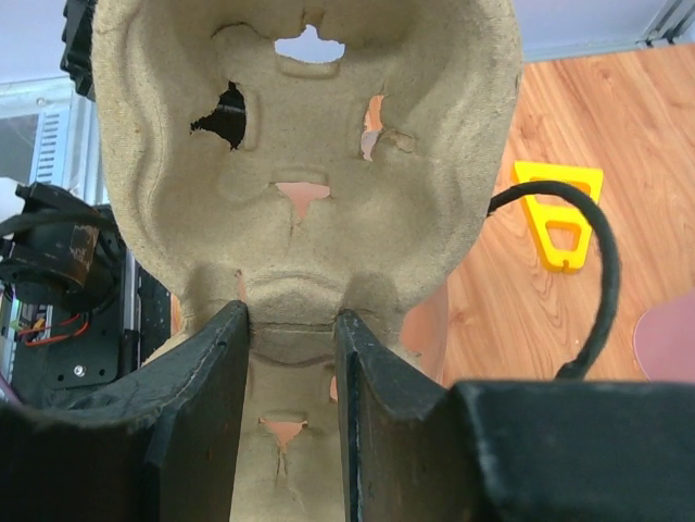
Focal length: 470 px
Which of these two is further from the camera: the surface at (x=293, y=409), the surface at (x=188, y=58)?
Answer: The surface at (x=293, y=409).
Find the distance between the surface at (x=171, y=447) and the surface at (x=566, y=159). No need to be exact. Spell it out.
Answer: Fifty-eight centimetres.
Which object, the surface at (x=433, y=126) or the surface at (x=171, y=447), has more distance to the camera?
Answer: The surface at (x=433, y=126).
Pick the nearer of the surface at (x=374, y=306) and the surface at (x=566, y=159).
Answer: The surface at (x=374, y=306).
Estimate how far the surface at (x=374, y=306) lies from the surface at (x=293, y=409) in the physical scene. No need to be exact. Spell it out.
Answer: Five centimetres.
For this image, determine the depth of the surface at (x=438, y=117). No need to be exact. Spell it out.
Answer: Twelve centimetres.
